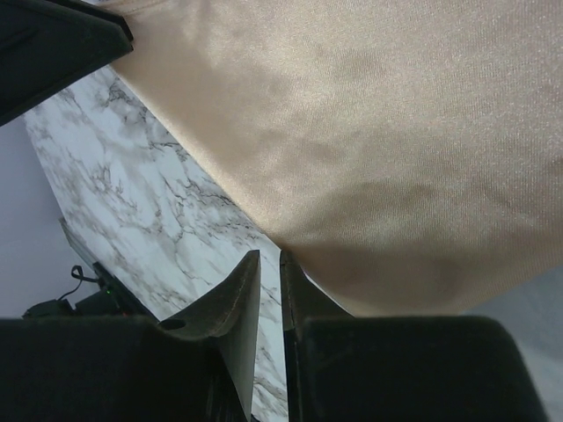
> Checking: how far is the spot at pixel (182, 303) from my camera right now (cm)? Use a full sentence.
From where the picture was taken, the spot at pixel (182, 303) is about 36.5 cm away.
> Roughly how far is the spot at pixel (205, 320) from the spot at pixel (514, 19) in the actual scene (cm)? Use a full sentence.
The direct distance between the spot at pixel (205, 320) and the spot at pixel (514, 19) works out to 10.1 cm.
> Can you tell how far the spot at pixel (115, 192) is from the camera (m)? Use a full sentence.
The spot at pixel (115, 192) appears at a camera distance of 0.378 m.
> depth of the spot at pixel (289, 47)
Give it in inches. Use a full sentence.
Measured from the camera, the spot at pixel (289, 47) is 5.1 in away.
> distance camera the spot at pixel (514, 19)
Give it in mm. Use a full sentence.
The spot at pixel (514, 19) has a depth from the camera of 81 mm.
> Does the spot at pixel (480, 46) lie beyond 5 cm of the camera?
Yes
